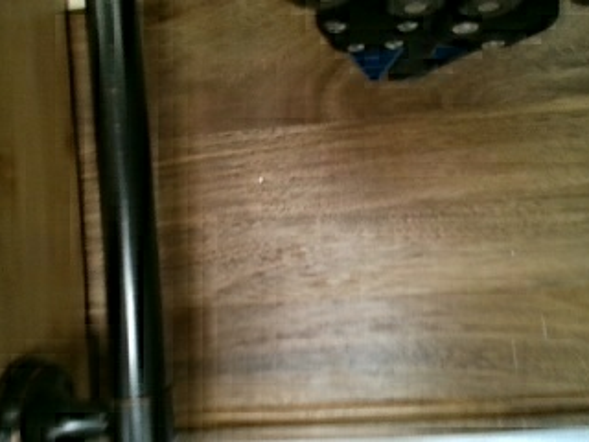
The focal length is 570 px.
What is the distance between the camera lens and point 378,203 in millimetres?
276

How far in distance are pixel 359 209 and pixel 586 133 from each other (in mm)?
109

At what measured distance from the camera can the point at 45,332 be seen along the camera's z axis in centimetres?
24.3

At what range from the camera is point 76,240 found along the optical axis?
0.278m

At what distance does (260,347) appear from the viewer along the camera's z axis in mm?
278

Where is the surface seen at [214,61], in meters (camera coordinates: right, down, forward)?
(-0.041, -0.081, 0.289)

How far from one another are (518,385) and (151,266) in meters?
0.174

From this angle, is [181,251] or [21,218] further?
[181,251]

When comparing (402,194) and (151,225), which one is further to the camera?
(402,194)

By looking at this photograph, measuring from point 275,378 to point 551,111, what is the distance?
0.596ft

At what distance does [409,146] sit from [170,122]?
12.1 centimetres

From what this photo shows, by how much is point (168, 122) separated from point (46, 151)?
61 millimetres

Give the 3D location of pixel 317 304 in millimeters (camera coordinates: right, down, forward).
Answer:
(11, 41, 276)

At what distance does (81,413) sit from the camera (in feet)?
0.688

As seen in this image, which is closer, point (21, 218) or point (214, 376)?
point (21, 218)

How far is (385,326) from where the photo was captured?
27.2cm

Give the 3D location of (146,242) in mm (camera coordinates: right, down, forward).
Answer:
(-58, 8, 219)

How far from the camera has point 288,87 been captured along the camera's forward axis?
0.933 ft

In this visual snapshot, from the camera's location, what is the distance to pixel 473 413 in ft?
0.876

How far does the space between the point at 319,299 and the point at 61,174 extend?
13.8cm

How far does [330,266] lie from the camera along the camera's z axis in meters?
0.276
